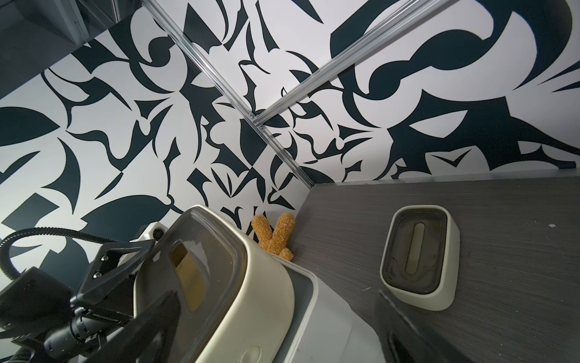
gripper approach offset of the dark lid at (x=414, y=261)	25 centimetres
L/R offset from the jaws to the dark lid at (x=414, y=261)	right by 28 centimetres
